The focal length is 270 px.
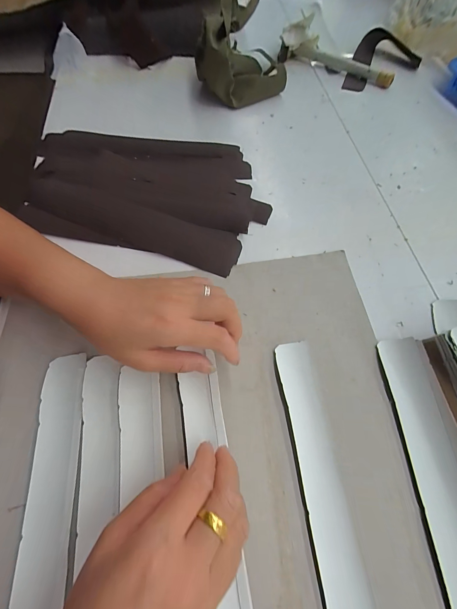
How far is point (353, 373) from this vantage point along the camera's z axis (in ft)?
0.825

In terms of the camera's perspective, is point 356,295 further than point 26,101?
No

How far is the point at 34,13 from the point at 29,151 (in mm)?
244

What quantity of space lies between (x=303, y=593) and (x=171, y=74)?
687 millimetres

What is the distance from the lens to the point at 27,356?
10.00 inches

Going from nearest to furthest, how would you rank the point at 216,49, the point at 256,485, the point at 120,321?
the point at 120,321 < the point at 256,485 < the point at 216,49

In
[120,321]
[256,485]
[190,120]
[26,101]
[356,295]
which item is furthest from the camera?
[26,101]

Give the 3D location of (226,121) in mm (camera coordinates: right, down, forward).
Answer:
(-3, -300, 440)

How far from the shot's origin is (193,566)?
0.451 ft

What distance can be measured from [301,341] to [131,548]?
195 millimetres

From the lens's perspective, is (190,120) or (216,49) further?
(190,120)

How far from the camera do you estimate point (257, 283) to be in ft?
0.959

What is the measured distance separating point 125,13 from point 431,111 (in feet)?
1.662

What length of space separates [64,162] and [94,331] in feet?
0.985

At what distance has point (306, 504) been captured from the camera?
8.09 inches

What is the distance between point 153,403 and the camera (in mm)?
238

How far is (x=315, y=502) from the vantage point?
8.10 inches

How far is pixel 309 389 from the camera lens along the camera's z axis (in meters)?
0.242

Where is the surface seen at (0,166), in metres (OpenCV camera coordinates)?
(-0.538, -0.326, 0.636)

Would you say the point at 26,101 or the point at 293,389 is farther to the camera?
the point at 26,101

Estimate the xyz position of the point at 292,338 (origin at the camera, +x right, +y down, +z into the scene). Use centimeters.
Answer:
(6.3, 3.4, 26.4)

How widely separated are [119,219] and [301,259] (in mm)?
218

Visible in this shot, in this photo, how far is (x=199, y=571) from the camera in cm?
13.8
